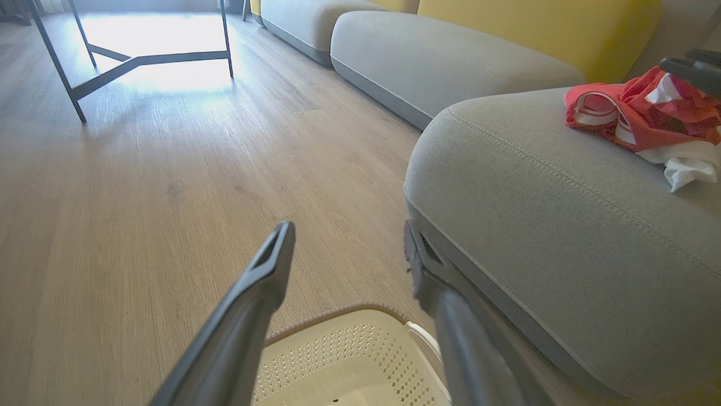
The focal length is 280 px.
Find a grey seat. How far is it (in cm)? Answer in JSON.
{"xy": [549, 212], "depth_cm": 40.5}
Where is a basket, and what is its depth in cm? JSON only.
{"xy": [351, 361], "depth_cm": 46.1}
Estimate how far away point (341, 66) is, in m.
1.507
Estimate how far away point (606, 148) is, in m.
0.408
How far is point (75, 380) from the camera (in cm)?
41.1
